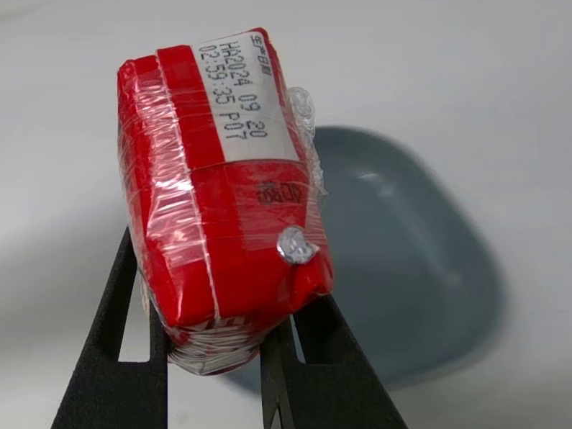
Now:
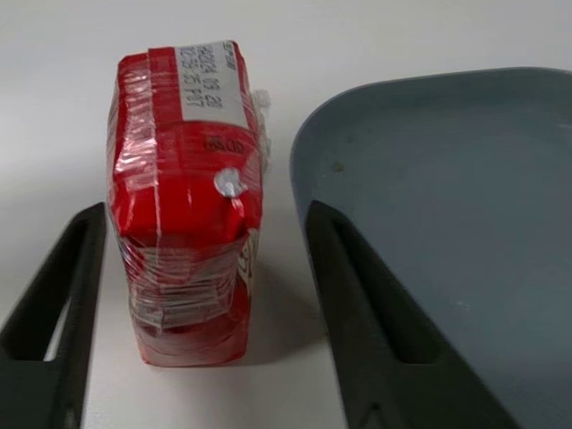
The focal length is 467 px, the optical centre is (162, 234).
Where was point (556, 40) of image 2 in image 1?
[364, 105]
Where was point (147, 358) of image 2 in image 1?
hidden
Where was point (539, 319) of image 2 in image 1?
[364, 321]
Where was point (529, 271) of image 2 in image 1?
[355, 286]
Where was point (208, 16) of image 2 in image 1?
[105, 119]
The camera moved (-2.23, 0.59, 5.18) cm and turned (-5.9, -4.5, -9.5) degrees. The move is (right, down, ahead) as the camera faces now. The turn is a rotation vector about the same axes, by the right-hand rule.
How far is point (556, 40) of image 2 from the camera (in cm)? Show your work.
Match in image 1: (364, 105)
Lens distortion: small
With the camera's turn undone = (364, 105) rotated by (5.9, 4.5, 9.5) degrees = (441, 87)
Parallax in x = 441 - 556 = -115 px
Pixels from centre = 441 - 162 = 279 px
Depth = (focal length × move right - pixels from centre × move ahead) / parallax = (467 × (-2.23) - 279 × 5.18) / (-115) = (-1041.41 - 1445.22) / (-115) = -2486.63 / (-115) = 21.6 cm
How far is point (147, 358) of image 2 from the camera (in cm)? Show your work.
Match in image 1: hidden, so can't triangulate
Depth by eye ≈ 14.5 cm
